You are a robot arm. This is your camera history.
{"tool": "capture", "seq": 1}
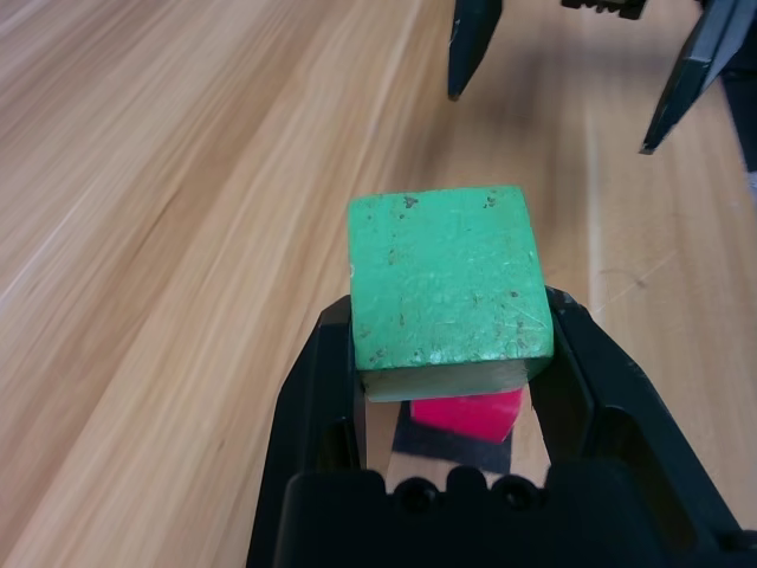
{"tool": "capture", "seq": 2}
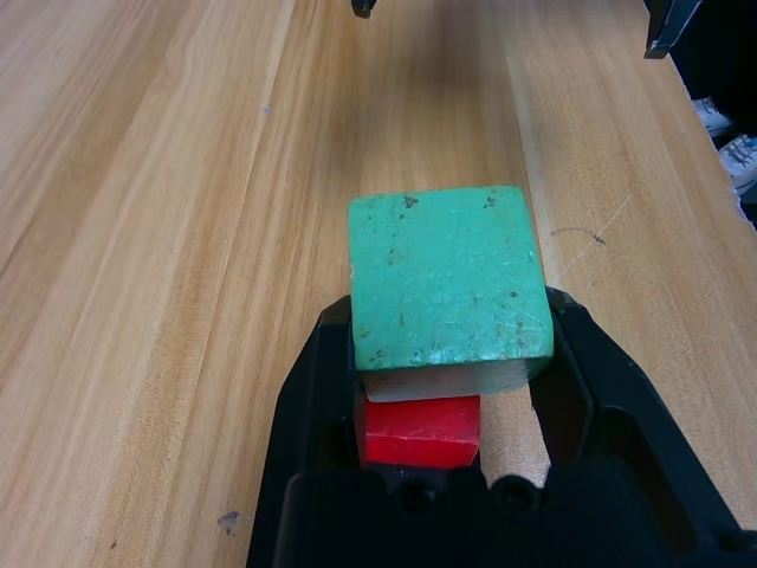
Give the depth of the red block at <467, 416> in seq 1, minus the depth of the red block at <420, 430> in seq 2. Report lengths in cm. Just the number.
5.5

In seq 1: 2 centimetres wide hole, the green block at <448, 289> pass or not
No

